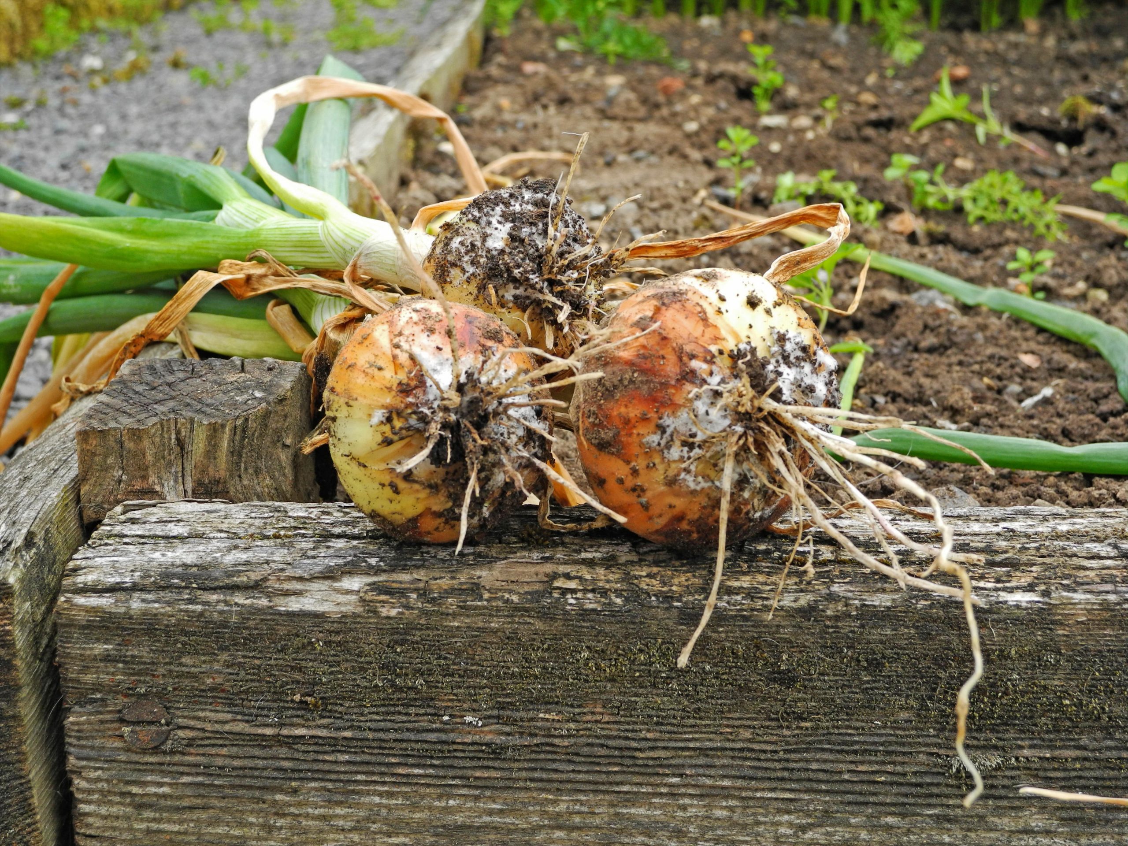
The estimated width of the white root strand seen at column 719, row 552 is 0.2 cm.
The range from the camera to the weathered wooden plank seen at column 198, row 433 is 53.8 cm.
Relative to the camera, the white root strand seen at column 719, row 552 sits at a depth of 43.6 cm.
